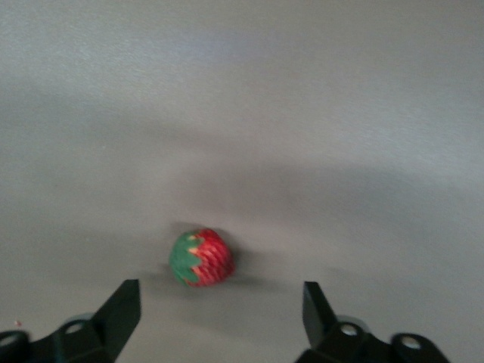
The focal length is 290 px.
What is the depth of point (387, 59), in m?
0.146
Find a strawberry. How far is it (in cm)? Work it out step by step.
Pixel: (200, 257)
Opposite edges: (171, 266), (228, 250)
Size in the image = sqrt((228 - 171)^2 + (266 - 250)^2) = 59 px
Real size: about 3.2 cm
Depth = focal length * real size / size in the image = 290 * 3.2 / 59 = 15.7 cm
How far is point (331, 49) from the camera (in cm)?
14.5
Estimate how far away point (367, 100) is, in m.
0.150
